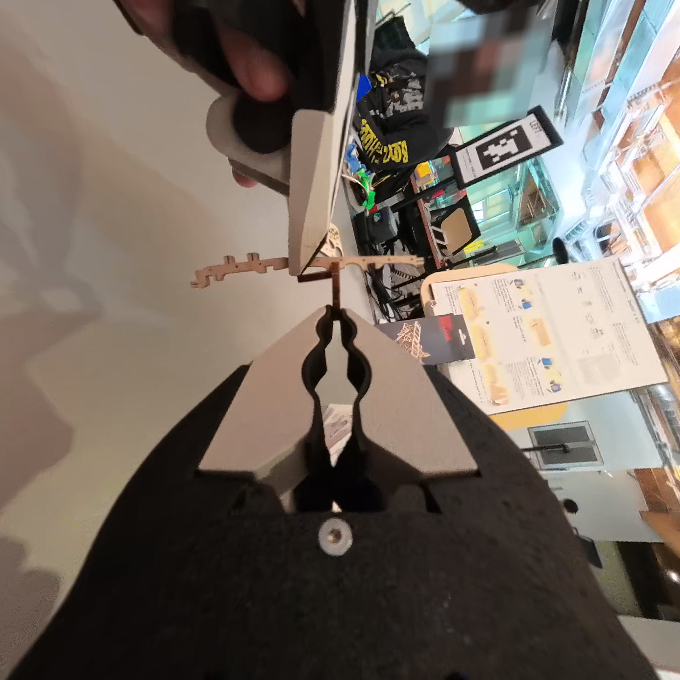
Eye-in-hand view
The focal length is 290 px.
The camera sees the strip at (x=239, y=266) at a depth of 14 centimetres.
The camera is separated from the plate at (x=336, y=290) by 14 centimetres.
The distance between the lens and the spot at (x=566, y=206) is 455 centimetres.
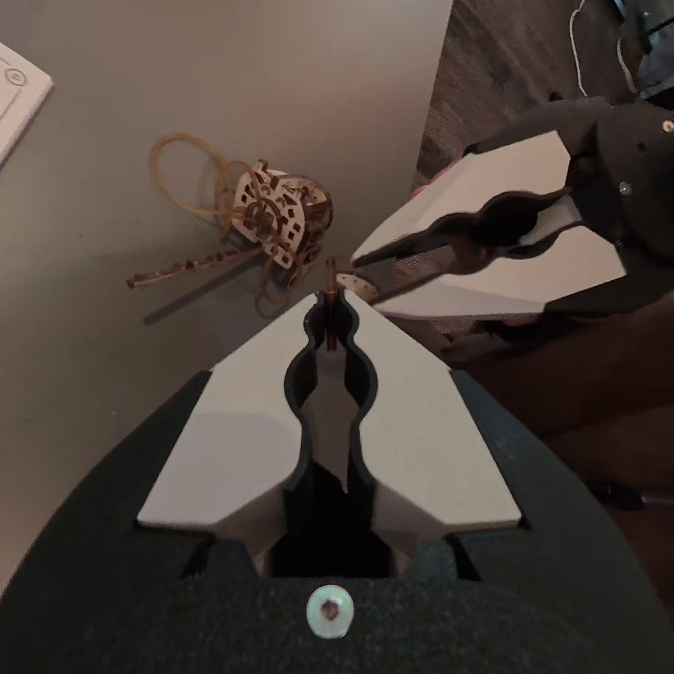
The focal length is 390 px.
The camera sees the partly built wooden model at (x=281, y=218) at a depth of 19 centimetres.
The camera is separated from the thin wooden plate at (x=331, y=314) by 13 centimetres.
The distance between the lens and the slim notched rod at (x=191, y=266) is 17 centimetres.
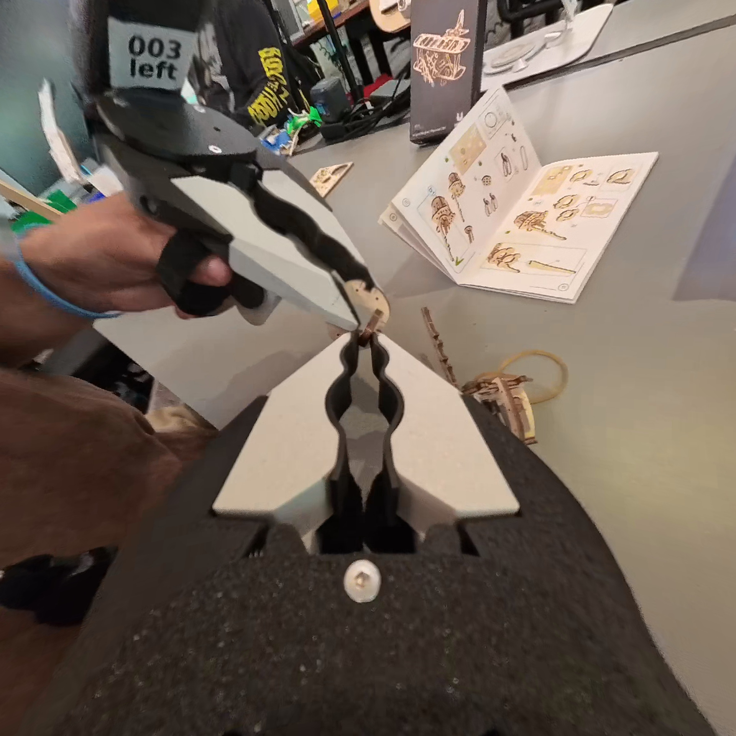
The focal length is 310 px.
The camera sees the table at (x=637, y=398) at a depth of 16 centimetres.
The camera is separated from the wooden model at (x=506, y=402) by 16 centimetres.
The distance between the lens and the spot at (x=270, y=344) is 35 centimetres.
